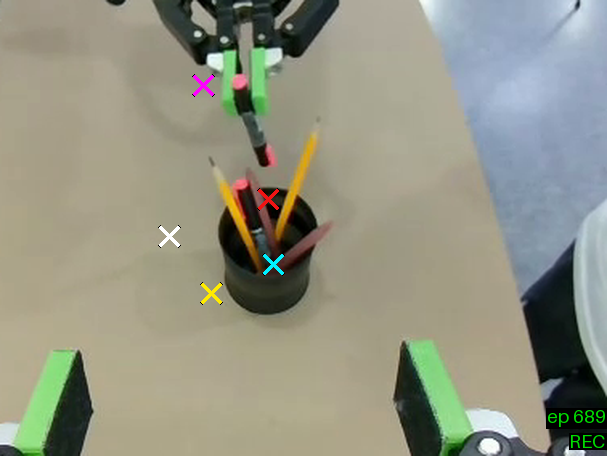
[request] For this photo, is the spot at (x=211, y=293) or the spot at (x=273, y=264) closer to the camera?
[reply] the spot at (x=273, y=264)
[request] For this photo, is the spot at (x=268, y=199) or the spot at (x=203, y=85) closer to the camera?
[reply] the spot at (x=268, y=199)
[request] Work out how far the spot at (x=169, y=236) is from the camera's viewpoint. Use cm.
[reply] 58.0 centimeters
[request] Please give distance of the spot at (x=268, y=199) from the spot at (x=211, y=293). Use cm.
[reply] 11.2 centimeters
